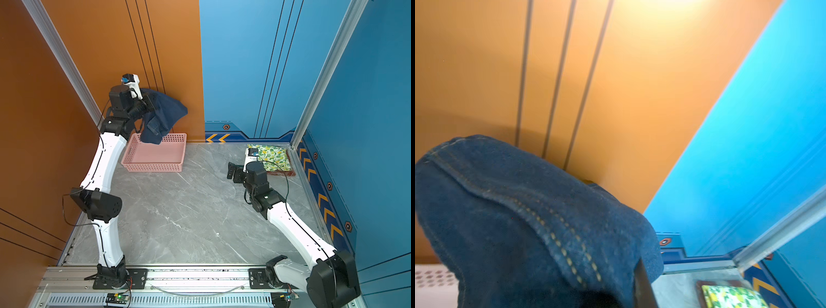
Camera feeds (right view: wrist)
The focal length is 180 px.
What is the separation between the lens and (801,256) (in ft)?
2.006

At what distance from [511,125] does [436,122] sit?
0.079 meters

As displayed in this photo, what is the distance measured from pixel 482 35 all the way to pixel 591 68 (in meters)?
0.109

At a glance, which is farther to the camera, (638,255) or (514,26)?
(514,26)

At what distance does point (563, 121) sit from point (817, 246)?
0.856 meters

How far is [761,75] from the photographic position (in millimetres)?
289

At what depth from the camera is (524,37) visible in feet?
0.630

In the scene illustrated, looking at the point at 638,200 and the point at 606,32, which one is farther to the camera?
the point at 638,200

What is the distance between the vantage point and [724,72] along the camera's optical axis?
26.3 cm

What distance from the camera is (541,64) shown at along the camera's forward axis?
0.686 ft

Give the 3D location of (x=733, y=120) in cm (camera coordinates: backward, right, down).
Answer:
(-33.0, 20.5, -5.7)

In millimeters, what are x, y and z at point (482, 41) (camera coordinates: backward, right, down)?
(-188, -138, -105)

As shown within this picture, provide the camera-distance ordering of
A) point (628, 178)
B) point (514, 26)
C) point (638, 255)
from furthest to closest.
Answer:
point (628, 178), point (514, 26), point (638, 255)

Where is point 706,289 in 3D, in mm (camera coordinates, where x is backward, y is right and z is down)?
(-538, 255, 375)

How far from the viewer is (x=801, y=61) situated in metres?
0.293

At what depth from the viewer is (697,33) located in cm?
22.5

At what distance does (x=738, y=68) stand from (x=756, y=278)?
826 millimetres

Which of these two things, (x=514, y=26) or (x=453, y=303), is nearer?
(x=514, y=26)

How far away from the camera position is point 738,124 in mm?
338

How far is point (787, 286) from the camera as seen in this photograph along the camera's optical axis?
24.79 inches

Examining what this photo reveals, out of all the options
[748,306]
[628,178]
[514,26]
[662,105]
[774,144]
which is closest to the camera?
[514,26]

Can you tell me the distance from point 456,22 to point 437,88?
0.071 m

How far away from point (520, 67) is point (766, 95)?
1.253ft
